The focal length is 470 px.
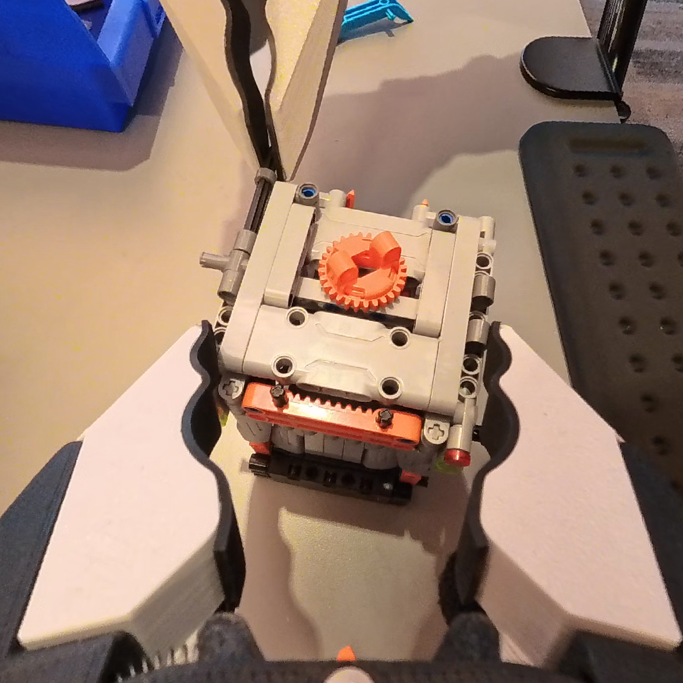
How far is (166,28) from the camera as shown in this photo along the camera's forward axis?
1.179 ft

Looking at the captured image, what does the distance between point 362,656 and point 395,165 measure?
0.280 m

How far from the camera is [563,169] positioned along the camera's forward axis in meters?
0.294

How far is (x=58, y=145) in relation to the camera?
0.308 meters

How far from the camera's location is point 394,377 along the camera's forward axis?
0.137 metres

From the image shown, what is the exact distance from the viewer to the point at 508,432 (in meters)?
0.091

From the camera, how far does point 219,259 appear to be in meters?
0.161

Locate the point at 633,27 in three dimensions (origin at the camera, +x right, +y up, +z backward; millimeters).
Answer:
(230, 244, -381)

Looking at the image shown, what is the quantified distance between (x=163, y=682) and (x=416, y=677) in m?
0.027

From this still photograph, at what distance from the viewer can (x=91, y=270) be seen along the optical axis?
0.271 meters

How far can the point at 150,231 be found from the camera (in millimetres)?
283

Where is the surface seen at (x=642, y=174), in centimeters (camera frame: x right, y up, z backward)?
(18.8, 10.1, -29.5)

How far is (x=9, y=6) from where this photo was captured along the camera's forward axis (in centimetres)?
23.9

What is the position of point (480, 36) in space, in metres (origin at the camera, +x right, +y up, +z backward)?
(0.107, 0.230, -0.375)

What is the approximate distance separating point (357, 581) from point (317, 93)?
198mm
